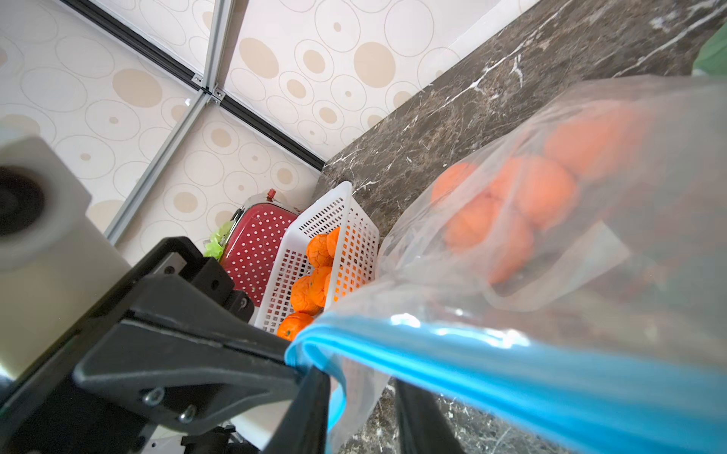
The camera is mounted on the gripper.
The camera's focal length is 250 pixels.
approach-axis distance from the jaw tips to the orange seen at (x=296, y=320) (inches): 10.6
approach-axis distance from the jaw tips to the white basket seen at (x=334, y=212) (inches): 15.1
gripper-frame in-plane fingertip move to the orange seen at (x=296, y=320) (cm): left 11.9 / down 25.3
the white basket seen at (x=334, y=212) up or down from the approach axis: down
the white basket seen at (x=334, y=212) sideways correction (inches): left 2.3
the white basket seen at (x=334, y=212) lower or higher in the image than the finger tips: higher
